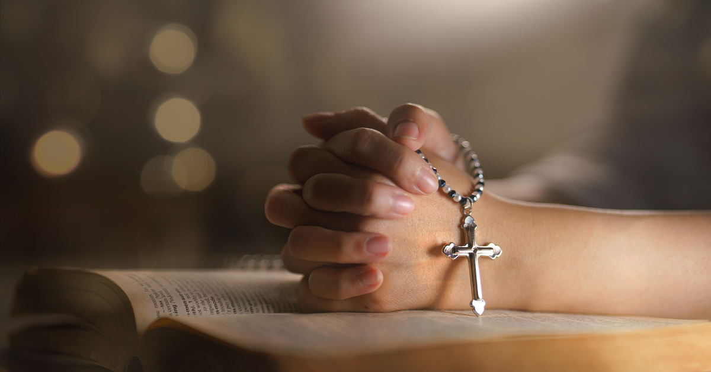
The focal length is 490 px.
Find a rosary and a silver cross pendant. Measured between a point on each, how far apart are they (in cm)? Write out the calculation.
Rosary: pixel (469, 223), depth ≈ 23.5 cm
Silver cross pendant: pixel (473, 260), depth ≈ 22.9 cm
Difference in the image plane ≈ 1.7 cm
Depth difference = 23.5 - 22.9 = 0.6 cm
Total distance = sqrt(difference in the image plane^2 + depth difference^2) = sqrt(1.7^2 + 0.6^2) = 1.8 cm
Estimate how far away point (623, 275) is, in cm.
25.3
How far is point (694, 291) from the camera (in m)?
0.253
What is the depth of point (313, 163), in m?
0.246
